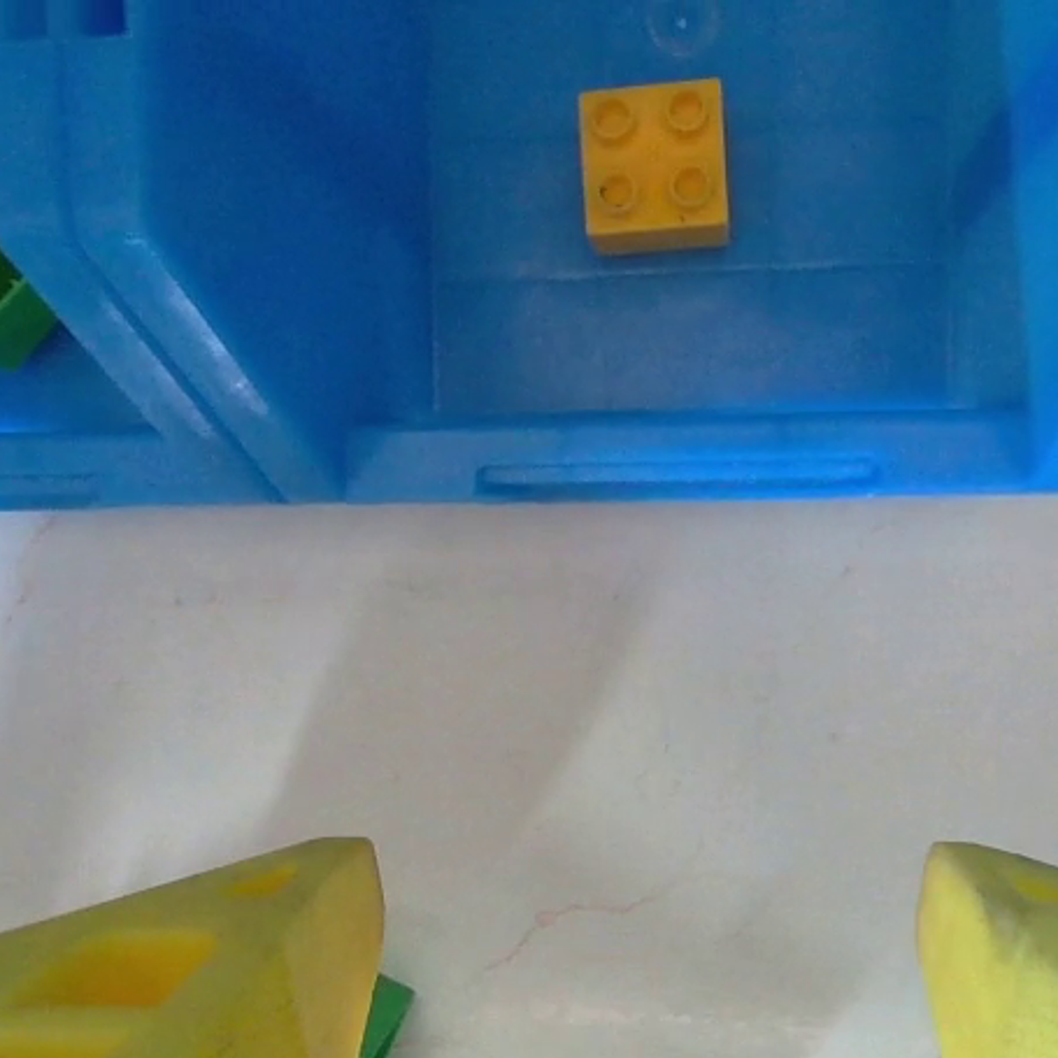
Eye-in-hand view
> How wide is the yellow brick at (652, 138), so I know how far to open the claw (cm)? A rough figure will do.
3
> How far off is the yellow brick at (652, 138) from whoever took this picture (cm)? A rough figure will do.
20
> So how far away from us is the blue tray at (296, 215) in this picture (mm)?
157
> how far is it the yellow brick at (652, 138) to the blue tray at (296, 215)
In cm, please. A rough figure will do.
8
